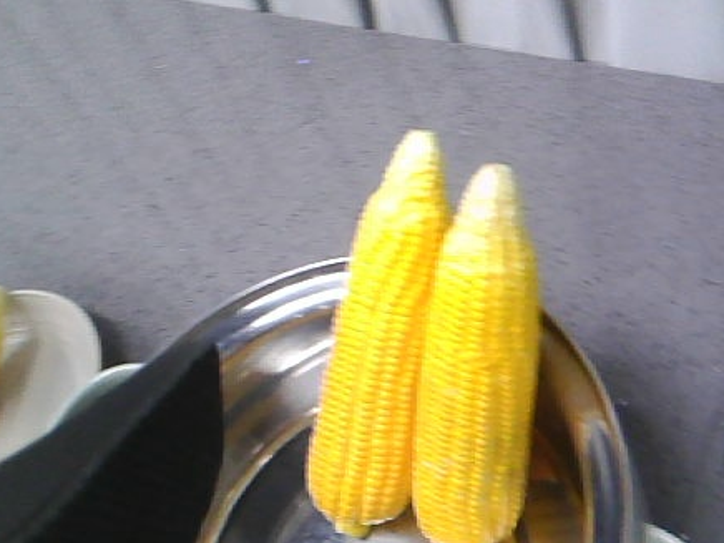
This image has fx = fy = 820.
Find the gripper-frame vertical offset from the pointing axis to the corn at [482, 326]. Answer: down: 3.2 in
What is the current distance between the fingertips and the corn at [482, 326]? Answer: 7.4 in
